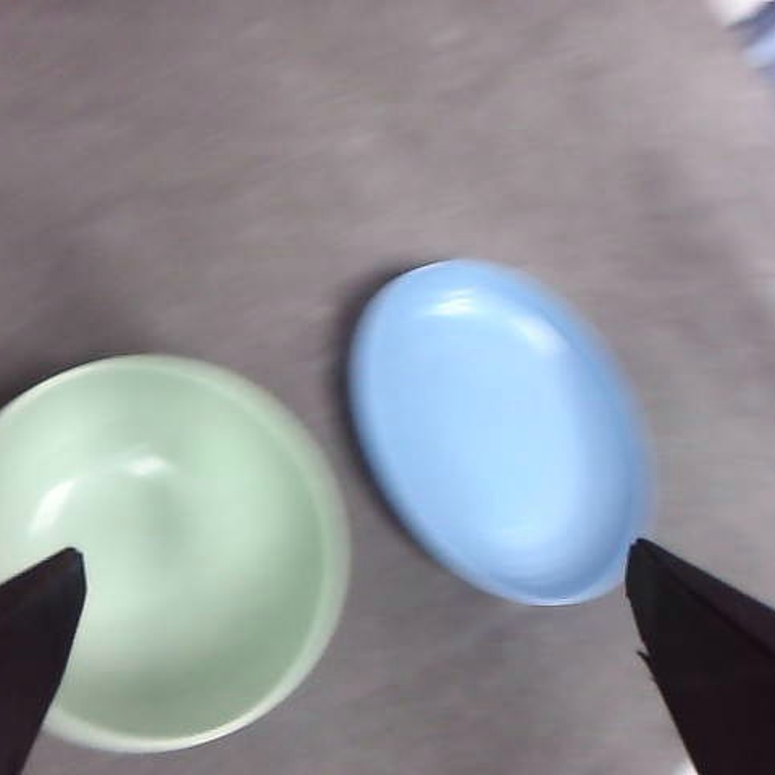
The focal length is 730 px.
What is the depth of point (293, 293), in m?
0.399
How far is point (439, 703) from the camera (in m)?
0.350
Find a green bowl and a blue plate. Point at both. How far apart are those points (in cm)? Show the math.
Green bowl: at (146, 551), depth ≈ 30.9 cm
Blue plate: at (496, 427), depth ≈ 42.8 cm
Offset in the image plane ≈ 17.6 cm
Depth offset = 42.8 - 30.9 = 11.9 cm
Straight-line distance = sqrt(offset in the image plane^2 + depth offset^2) = sqrt(17.6^2 + 11.9^2) = 21.2 cm
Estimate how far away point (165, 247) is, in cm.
37.0
